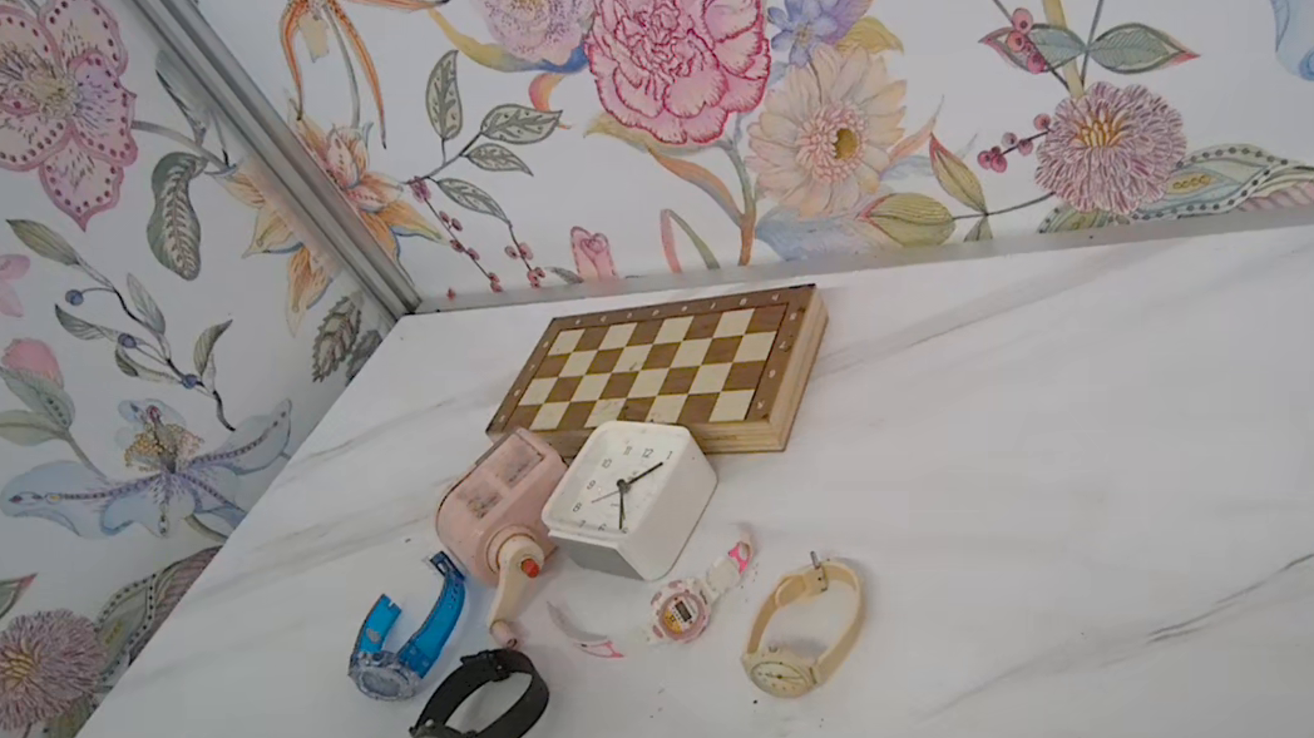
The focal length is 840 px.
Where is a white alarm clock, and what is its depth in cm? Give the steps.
Location: (632, 498)
Opposite edges: (591, 568), (669, 425)
Size in the image = √((669 - 591)² + (568 - 425)²) = 163 px
True size ≈ 9.7 cm
Depth = focal length · true size / size in the image = 840 · 9.7 / 163 = 50.0 cm
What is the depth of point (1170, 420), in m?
0.440
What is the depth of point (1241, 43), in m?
0.481
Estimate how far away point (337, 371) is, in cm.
90.6
